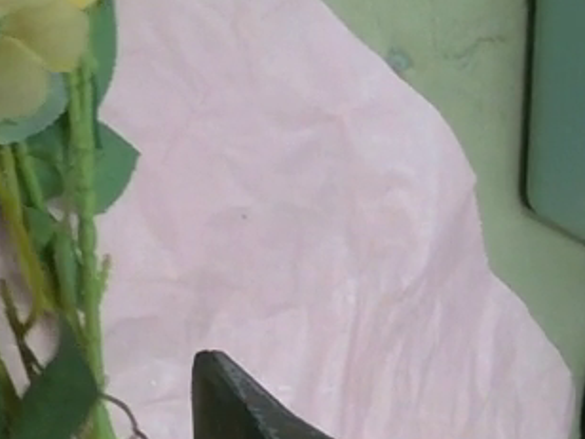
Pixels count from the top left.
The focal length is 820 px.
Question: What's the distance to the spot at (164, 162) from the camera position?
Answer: 275 millimetres

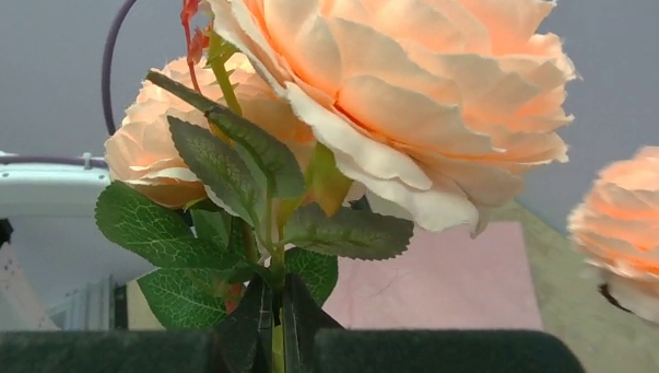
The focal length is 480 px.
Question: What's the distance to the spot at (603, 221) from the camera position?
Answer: 188 millimetres

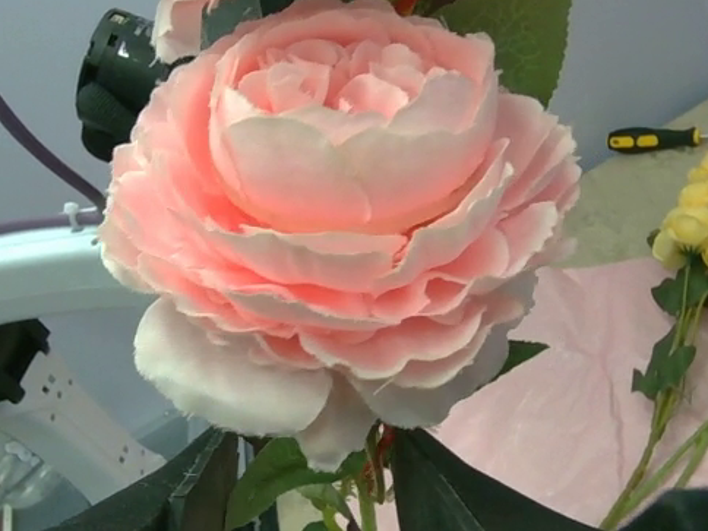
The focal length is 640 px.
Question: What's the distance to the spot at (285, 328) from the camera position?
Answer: 83 millimetres

